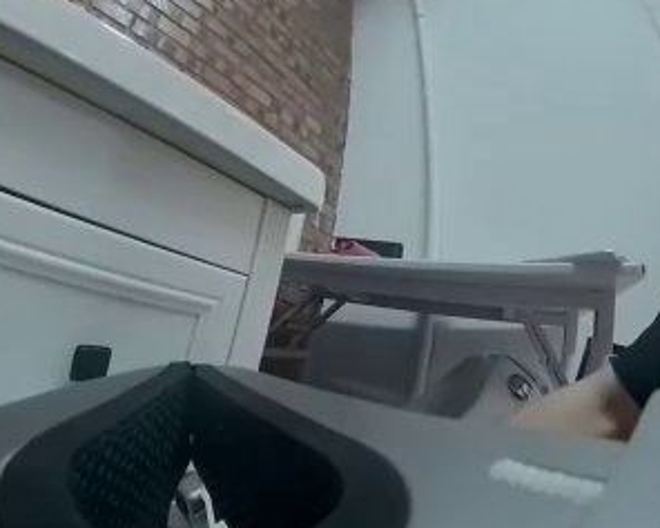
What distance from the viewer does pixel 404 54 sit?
144.1 cm

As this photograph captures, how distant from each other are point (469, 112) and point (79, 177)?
1405mm

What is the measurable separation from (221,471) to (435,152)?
1.375 m

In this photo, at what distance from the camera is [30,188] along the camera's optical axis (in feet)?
0.535

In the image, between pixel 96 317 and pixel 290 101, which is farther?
pixel 290 101

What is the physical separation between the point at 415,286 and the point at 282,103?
851 millimetres

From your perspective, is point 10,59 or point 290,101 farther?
point 290,101

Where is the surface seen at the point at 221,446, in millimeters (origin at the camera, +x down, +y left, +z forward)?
(53, 27, 89)

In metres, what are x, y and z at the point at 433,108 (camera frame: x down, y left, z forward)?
(-0.601, -0.447, 1.341)

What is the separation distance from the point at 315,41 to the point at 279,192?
1.316 meters

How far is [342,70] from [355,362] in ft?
4.170

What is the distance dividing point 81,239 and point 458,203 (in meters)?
1.234

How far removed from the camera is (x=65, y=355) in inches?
7.63

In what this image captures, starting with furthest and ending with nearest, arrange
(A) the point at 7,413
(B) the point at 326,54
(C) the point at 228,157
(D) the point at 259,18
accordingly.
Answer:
(B) the point at 326,54
(D) the point at 259,18
(C) the point at 228,157
(A) the point at 7,413

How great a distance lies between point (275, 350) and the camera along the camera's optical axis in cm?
98.6

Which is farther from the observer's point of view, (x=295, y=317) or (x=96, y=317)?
(x=295, y=317)

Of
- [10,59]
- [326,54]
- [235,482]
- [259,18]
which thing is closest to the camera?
[235,482]

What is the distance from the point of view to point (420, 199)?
130.0 centimetres

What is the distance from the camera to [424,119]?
4.422 ft

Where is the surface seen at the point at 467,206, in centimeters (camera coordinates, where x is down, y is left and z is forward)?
(-18.9, -48.3, 122.9)

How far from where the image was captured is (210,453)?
0.303ft

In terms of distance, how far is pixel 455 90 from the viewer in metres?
1.317

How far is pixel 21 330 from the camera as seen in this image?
0.541 ft
